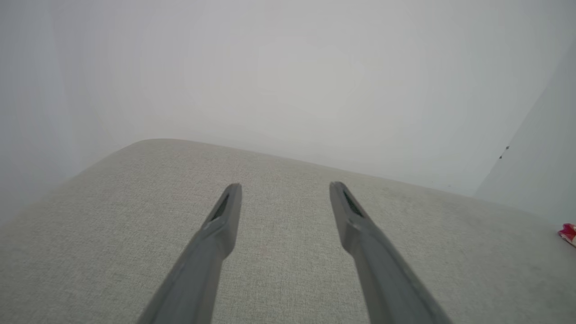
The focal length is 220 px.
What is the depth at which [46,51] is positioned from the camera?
0.462m

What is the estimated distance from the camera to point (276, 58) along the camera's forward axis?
0.465 meters

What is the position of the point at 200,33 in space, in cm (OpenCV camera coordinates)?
(-18.2, -25.2, 45.0)

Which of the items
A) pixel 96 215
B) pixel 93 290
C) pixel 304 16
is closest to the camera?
pixel 93 290

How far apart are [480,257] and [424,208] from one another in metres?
0.091

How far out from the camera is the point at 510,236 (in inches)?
12.31

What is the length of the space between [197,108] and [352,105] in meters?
0.362

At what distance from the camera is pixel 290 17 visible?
432mm

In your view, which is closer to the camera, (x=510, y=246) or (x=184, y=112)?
(x=510, y=246)

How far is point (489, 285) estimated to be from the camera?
0.244 metres

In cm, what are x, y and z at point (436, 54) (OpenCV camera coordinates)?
(30.8, -21.1, 45.3)

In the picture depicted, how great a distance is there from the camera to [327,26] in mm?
436

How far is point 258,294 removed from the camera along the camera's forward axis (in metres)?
0.214

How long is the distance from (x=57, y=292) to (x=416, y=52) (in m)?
0.643

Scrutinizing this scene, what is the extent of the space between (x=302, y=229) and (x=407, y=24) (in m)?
0.441

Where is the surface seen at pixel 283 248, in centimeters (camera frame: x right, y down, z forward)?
(-0.6, 10.9, 26.0)

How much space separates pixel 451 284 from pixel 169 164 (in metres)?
0.440

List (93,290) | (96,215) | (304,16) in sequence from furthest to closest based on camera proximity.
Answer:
(304,16) → (96,215) → (93,290)

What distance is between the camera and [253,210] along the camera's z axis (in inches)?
11.98

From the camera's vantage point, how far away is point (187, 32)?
0.451m

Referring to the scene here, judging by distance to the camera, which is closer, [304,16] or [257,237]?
[257,237]

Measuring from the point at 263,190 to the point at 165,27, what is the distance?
0.401 m

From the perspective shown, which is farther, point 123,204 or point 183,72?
point 183,72
